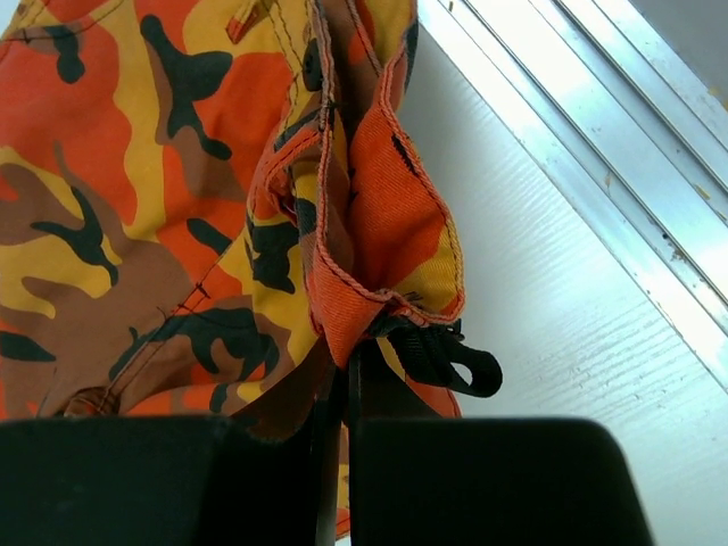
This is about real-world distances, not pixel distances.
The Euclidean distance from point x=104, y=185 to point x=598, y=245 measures 28 centimeters.
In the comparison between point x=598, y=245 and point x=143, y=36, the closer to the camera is point x=598, y=245.
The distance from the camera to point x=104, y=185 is 27 centimeters.
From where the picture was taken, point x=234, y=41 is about 23 centimeters away.
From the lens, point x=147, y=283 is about 27 centimeters away.
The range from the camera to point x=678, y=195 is 20 centimeters.
